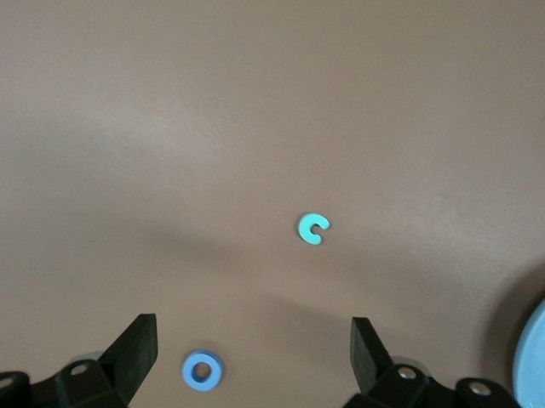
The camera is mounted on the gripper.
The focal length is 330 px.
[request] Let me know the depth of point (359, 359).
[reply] Approximately 13.3 cm.
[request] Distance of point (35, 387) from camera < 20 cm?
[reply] Yes.
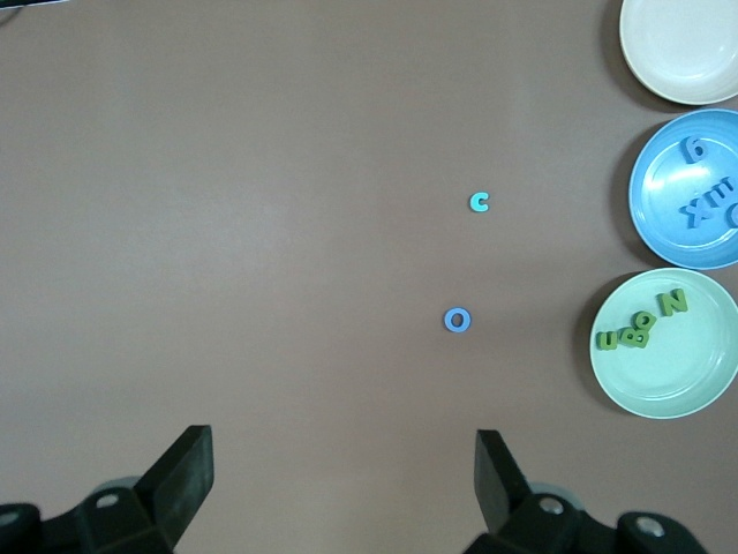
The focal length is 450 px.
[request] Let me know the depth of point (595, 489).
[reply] Approximately 61.6 cm.
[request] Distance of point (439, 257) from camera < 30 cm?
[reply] No.
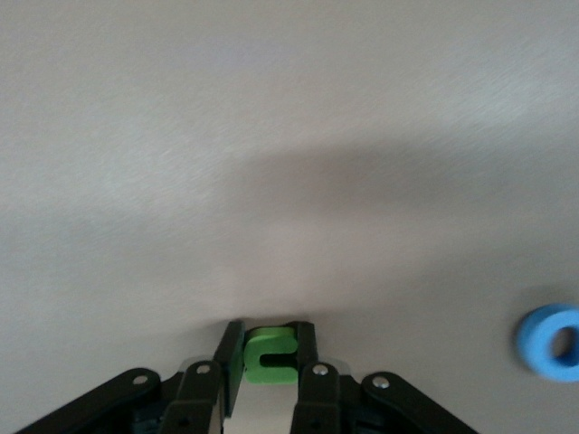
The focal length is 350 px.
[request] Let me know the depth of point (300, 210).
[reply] Approximately 15.2 cm.
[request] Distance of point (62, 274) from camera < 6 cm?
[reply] No.
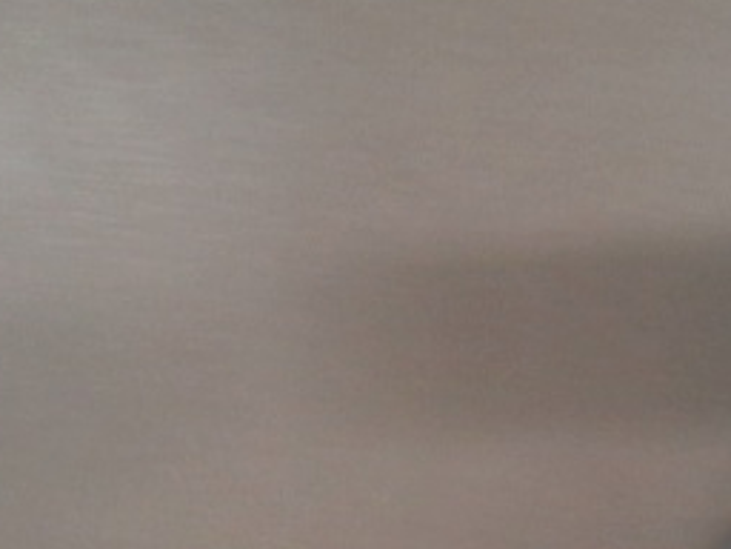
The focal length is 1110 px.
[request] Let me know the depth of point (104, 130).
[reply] Approximately 17.9 cm.
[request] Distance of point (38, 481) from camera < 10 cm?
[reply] No.
